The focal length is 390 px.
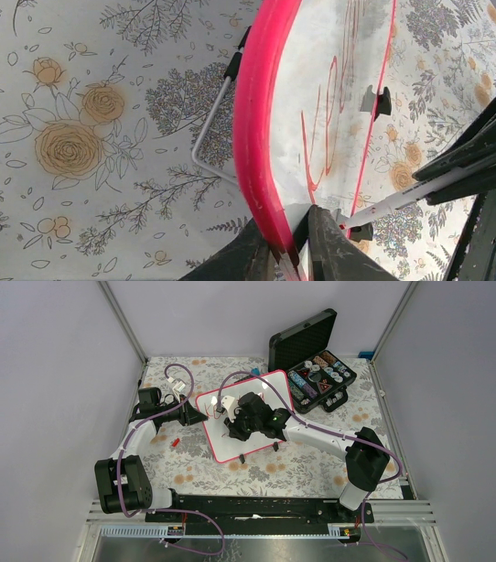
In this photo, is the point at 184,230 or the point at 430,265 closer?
the point at 184,230

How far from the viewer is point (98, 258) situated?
0.26 metres

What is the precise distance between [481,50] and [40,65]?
0.62 meters

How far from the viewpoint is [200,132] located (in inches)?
12.78

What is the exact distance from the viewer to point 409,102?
0.47 meters

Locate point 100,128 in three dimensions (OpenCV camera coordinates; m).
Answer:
(-0.101, -0.008, 0.291)

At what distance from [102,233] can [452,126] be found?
44.4 cm

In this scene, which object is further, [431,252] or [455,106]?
[455,106]

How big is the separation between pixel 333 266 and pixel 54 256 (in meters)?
0.22

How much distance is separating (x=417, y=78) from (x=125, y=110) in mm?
371

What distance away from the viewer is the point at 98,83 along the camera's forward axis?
0.989ft

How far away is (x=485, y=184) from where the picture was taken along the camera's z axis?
18.8 centimetres

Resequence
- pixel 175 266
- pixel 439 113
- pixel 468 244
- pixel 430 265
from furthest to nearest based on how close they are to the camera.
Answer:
pixel 439 113 → pixel 468 244 → pixel 430 265 → pixel 175 266

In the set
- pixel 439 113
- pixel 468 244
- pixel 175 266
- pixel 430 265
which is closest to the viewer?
pixel 175 266

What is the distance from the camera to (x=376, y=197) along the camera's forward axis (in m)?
0.39

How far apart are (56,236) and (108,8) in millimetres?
175

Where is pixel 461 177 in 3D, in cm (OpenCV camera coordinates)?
(11.6, 2.0, 19.9)

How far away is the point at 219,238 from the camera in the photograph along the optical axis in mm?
302

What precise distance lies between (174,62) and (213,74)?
3.4 cm

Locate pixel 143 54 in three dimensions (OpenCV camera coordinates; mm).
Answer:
(-80, -66, 325)

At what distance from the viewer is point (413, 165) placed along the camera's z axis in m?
0.44

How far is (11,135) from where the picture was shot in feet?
0.87

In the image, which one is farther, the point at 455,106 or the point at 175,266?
the point at 455,106
